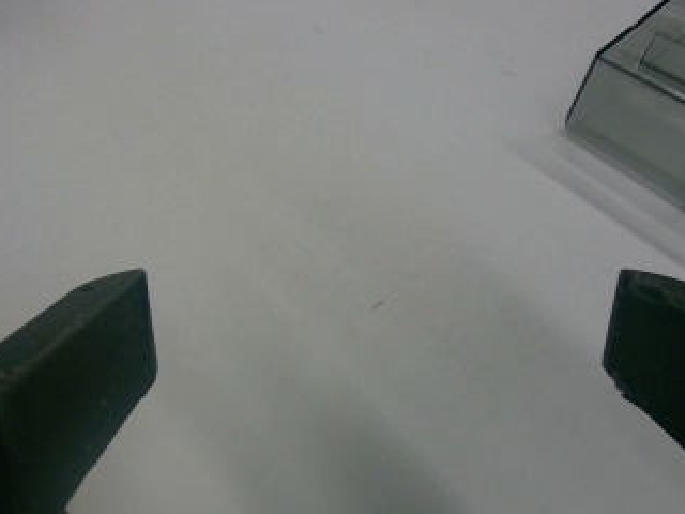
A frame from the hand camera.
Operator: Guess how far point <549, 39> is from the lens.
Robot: Estimated at 25.3 cm.
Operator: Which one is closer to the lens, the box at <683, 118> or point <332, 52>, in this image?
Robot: The box at <683, 118> is closer to the camera.
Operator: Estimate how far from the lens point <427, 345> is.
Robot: Depth: 16.8 cm.
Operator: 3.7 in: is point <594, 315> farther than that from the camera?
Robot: Yes.
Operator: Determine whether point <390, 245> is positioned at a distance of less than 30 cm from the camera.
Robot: Yes.
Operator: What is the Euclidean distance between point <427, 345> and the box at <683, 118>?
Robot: Around 12.6 cm.
